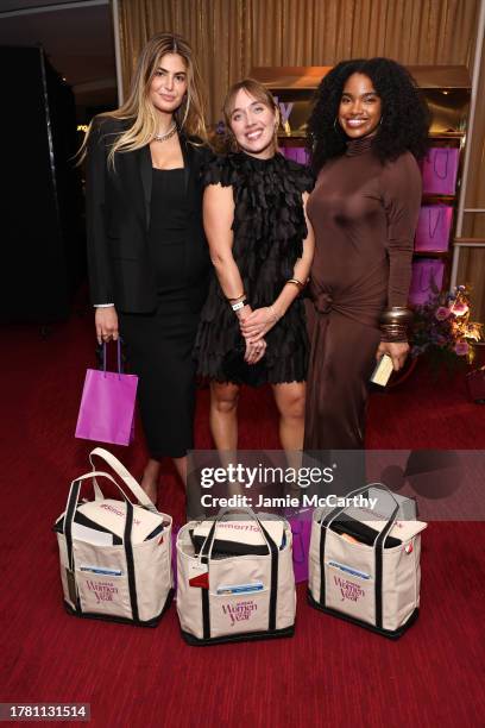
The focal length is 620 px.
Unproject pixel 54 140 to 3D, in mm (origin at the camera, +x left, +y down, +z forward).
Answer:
(1643, -1944, 5426)

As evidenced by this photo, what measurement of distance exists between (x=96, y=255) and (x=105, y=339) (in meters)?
0.31

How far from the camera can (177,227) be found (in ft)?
6.80

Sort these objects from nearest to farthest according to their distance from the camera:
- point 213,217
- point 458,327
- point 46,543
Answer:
1. point 213,217
2. point 46,543
3. point 458,327

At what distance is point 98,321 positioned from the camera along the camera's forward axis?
2.20 metres

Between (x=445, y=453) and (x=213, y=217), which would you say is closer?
(x=213, y=217)

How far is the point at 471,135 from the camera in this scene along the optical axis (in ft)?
15.1

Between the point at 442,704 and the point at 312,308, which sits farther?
the point at 312,308

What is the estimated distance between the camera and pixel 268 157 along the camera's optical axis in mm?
2070

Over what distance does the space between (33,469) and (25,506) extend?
37 centimetres

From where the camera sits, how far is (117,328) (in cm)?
222

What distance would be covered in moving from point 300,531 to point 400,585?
383 millimetres

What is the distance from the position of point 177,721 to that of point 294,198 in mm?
1597

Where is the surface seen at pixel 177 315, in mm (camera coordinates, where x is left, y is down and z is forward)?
(229, -170, 2203)

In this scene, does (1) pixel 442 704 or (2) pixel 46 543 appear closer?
(1) pixel 442 704

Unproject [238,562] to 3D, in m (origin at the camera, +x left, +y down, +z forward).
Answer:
(0.01, 0.57, 1.78)

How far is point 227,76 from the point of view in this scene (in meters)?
4.80

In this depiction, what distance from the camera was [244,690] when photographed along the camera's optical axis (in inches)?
69.4

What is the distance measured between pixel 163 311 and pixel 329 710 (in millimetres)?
1335

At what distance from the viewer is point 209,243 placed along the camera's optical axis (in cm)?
207

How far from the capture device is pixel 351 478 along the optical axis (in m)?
2.34

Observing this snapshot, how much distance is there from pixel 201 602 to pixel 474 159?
4088mm

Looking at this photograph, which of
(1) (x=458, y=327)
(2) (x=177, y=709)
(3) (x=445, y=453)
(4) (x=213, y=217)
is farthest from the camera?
(1) (x=458, y=327)
